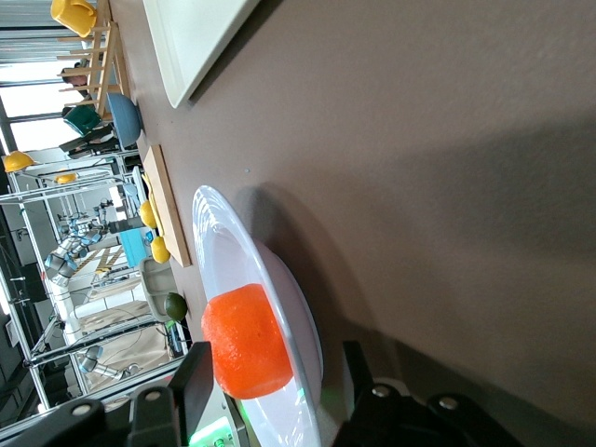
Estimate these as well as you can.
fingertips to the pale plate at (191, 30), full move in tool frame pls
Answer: It's 7.4 cm to the left, 19.9 cm up and 14.4 cm forward.
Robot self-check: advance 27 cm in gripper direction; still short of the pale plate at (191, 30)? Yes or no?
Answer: No.
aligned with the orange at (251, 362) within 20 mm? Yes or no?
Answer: No.
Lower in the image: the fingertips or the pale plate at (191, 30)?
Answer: In the image, the fingertips appear lower than the pale plate at (191, 30).
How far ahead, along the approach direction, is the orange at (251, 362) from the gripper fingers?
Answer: 4.5 cm ahead.
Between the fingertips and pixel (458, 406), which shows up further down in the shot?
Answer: Pixel (458, 406) is further down in the shot.
